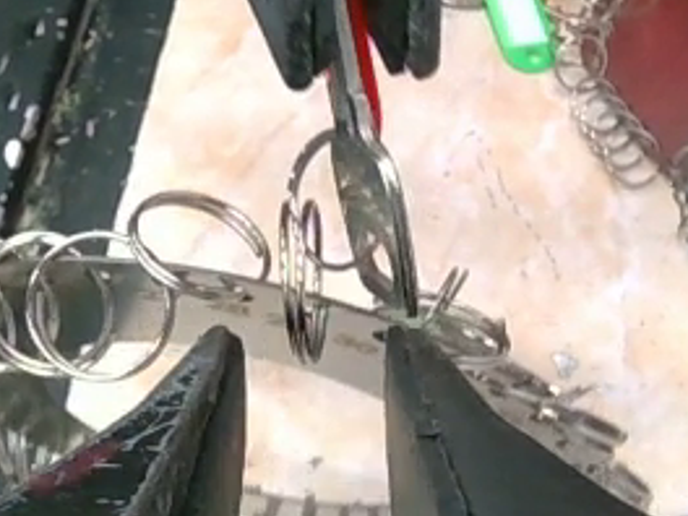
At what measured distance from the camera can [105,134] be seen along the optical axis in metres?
0.405

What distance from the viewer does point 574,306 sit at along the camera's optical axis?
35.8 cm

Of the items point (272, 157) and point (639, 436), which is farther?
point (272, 157)

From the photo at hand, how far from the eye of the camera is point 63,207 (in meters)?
0.389

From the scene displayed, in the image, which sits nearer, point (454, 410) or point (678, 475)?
point (454, 410)

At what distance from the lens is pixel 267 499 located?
12.91 inches

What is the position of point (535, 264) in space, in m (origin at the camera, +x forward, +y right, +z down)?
(0.365, 0.068, 0.002)

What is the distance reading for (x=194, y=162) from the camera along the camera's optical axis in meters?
0.385

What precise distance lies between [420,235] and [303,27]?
272 mm

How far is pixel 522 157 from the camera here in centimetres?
38.5

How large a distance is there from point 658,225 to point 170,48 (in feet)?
0.663

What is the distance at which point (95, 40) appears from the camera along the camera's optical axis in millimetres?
430

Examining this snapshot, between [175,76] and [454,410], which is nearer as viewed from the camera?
[454,410]

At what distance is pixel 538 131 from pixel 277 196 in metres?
0.103

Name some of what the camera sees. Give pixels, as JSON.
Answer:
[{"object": "keyring", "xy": [74, 308]}]

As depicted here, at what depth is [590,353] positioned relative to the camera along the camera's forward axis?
13.80 inches

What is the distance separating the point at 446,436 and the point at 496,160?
0.961 feet

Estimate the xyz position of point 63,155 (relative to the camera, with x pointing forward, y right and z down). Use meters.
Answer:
(0.401, -0.110, -0.041)
